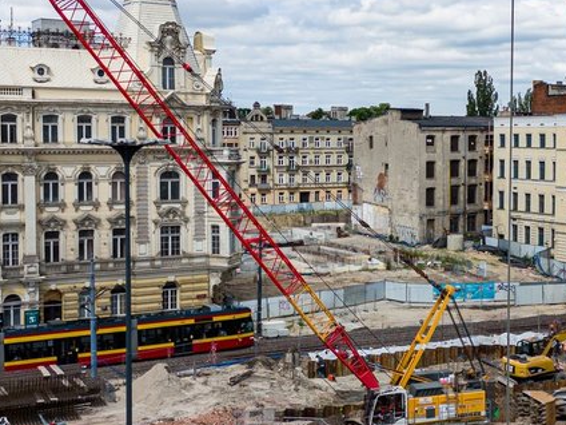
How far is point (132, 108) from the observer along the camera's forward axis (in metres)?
61.4

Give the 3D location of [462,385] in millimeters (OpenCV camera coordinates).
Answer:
(6411, 6180, 36282)

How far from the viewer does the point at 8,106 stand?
2308 inches

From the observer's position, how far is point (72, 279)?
197ft

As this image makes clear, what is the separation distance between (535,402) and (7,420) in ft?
67.0

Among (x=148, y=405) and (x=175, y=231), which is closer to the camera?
(x=148, y=405)

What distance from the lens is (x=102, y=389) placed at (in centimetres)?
4526

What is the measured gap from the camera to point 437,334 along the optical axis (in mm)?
56170

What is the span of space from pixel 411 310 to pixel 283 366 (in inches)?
742

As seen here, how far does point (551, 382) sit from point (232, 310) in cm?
1881

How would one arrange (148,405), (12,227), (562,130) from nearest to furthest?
1. (148,405)
2. (12,227)
3. (562,130)

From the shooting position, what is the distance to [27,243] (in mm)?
59167

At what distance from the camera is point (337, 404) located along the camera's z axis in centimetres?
4225

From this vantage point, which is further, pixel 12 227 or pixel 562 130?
pixel 562 130

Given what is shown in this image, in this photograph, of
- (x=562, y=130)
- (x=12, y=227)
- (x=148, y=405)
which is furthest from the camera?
(x=562, y=130)

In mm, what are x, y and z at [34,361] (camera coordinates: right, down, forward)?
(-11861, 7186, 50709)

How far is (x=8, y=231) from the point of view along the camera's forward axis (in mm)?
58915

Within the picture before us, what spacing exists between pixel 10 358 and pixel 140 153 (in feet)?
51.8

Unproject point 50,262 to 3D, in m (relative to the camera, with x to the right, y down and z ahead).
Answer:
(-13.00, 2.89, 59.91)

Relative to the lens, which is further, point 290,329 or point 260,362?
point 290,329

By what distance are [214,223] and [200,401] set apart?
2107 cm

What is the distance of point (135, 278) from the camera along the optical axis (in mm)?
61314

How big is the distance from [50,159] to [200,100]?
380 inches
